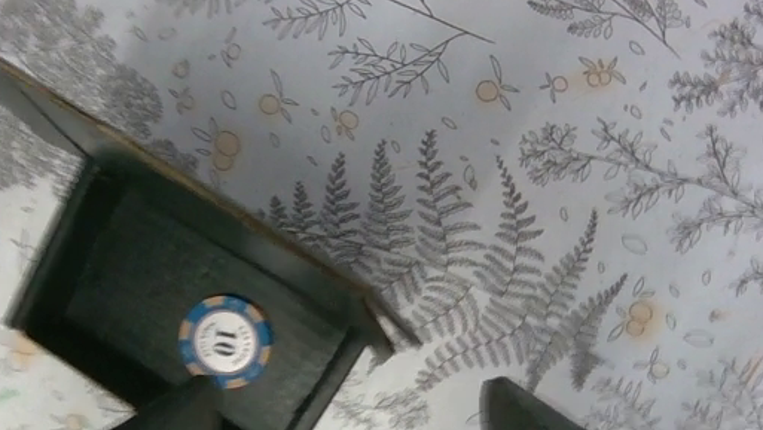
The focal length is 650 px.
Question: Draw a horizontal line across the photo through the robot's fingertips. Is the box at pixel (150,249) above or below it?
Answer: above

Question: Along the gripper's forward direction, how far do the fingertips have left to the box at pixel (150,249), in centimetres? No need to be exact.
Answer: ~12 cm

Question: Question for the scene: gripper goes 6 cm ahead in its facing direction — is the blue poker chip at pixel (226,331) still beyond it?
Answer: yes

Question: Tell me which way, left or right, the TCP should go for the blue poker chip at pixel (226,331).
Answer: left

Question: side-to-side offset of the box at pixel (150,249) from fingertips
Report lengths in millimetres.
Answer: 86 mm left

